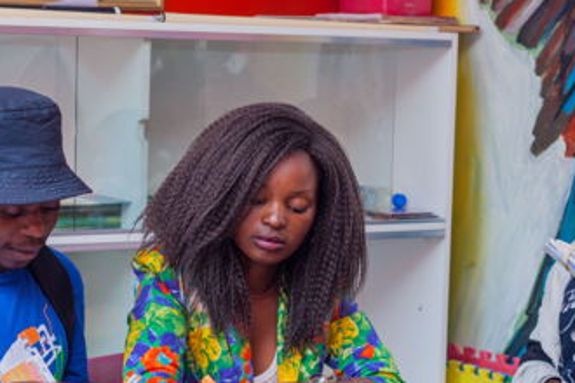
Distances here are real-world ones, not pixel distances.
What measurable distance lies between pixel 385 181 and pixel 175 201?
1.87 meters

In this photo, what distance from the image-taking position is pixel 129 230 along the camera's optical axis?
14.0 feet

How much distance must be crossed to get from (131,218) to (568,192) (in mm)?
1240

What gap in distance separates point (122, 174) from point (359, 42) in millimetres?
866

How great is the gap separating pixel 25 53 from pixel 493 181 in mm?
1468

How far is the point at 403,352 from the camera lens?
4857 mm

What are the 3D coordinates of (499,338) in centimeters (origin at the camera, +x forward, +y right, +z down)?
(476, 64, 44)

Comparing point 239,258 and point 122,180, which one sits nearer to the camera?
point 239,258

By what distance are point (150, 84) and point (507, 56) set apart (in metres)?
1.10

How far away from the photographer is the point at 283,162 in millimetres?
3011

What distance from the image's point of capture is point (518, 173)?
4.68 meters

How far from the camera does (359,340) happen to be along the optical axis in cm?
312

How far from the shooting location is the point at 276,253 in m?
2.98

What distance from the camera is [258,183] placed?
2996 mm

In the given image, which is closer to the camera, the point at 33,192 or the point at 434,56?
the point at 33,192

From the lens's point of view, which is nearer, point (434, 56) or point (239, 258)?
point (239, 258)

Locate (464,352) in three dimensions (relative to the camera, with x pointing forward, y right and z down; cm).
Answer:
(489, 55, 50)

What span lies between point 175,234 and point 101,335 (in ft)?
4.51

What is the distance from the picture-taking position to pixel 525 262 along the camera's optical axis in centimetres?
467

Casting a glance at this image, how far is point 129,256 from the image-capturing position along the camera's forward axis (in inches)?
173

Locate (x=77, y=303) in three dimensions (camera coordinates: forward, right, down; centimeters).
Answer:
(312, -41, 22)
